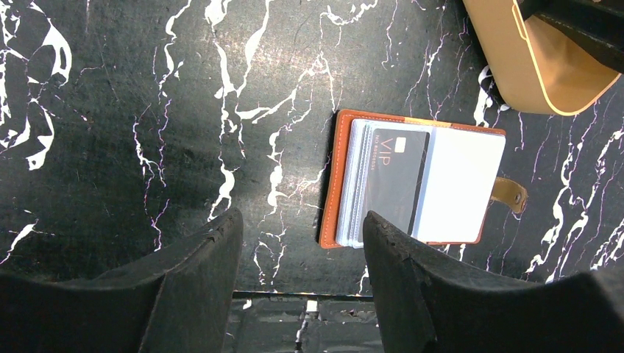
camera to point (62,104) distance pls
I'd estimate 174 millimetres.

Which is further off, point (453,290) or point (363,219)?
Probably point (363,219).

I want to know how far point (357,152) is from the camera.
Point (357,152) sits about 222 millimetres away.

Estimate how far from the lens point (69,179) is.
Estimated at 183 millimetres.

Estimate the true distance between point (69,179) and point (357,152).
Straight line: 179 millimetres.

